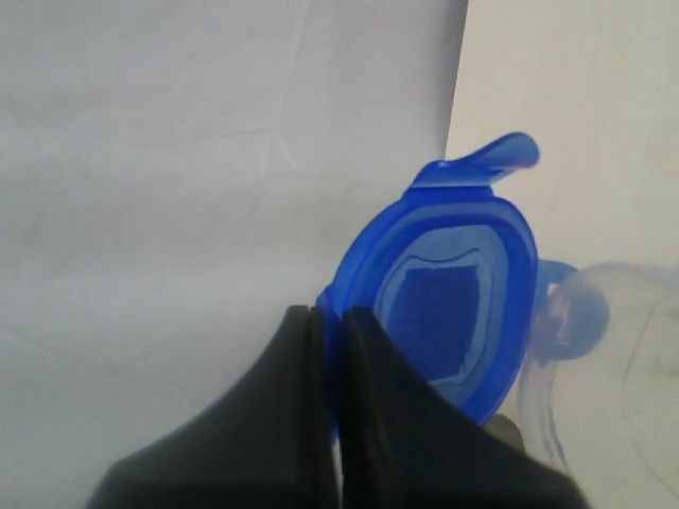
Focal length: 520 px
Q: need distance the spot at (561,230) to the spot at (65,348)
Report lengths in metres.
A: Approx. 0.429m.
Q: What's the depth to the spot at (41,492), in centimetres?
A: Approx. 48.1cm.
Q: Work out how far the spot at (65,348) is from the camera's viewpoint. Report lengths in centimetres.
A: Approx. 46.9cm.
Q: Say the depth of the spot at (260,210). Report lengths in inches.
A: Approx. 19.8in.
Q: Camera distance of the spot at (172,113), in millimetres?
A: Approx. 472mm.
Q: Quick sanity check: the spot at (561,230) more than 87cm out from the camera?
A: No.
